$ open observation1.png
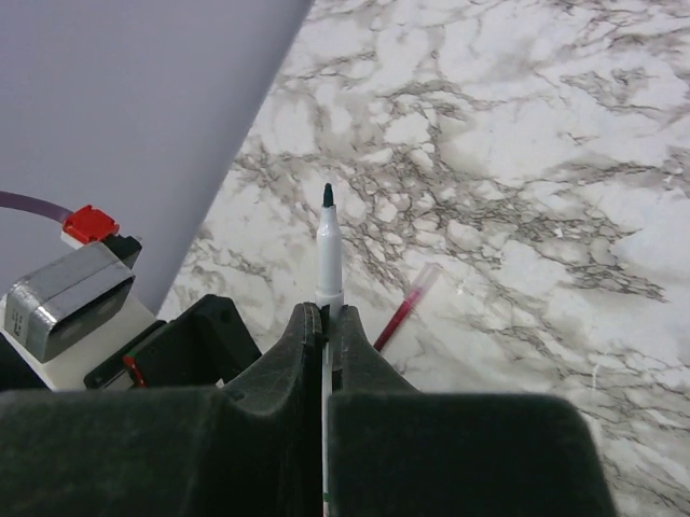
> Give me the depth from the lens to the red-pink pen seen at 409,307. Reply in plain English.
It's roughly 42 centimetres from the lens.
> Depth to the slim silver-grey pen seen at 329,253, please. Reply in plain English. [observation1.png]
Roughly 14 centimetres from the viewpoint.
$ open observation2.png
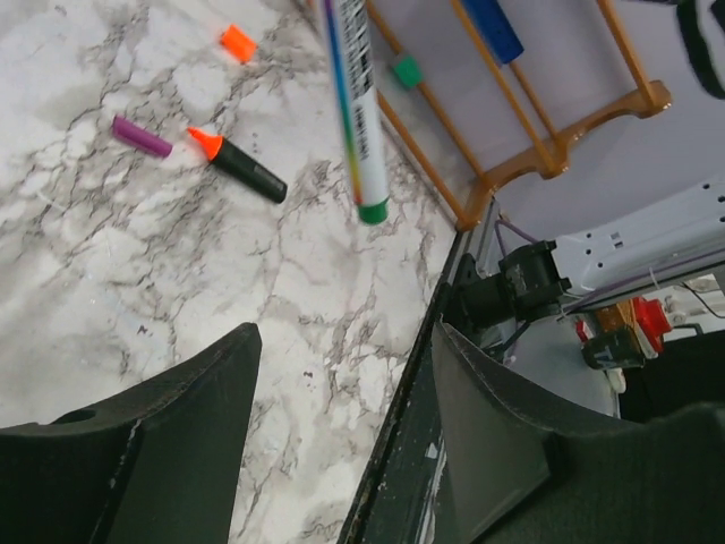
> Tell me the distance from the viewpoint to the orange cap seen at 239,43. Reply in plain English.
44 centimetres.
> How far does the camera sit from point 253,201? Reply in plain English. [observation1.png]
58 centimetres.
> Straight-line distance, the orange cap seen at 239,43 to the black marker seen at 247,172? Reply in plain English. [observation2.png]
My estimate is 16 centimetres.
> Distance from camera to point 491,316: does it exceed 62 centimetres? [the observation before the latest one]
no
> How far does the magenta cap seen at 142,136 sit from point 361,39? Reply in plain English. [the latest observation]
I'd say 28 centimetres.
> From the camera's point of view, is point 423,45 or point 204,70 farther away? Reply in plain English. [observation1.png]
The more distant is point 204,70.
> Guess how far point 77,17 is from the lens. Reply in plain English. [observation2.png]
The camera is 33 centimetres from point 77,17.
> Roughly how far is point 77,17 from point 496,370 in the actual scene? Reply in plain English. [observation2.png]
Estimated: 40 centimetres.
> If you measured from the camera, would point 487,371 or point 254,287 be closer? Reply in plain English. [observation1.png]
That's point 487,371.
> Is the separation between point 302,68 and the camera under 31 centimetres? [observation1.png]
no
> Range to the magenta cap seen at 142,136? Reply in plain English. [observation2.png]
Somewhere near 32 centimetres.
